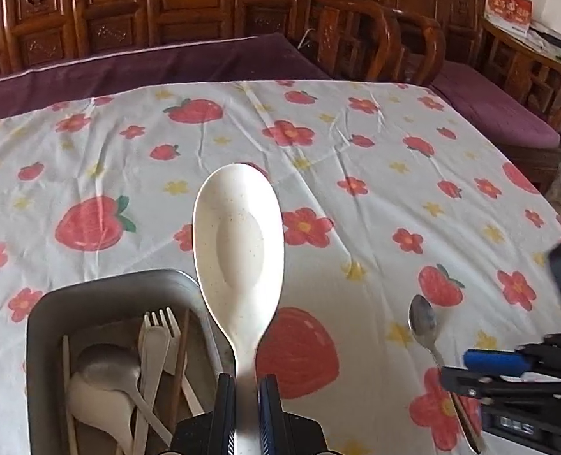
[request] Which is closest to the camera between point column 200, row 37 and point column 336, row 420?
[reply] point column 336, row 420
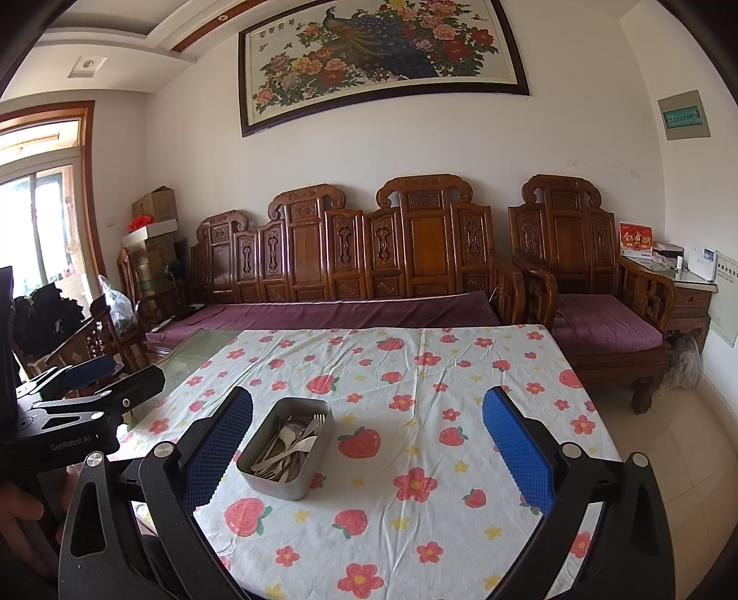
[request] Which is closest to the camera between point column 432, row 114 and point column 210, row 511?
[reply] point column 210, row 511
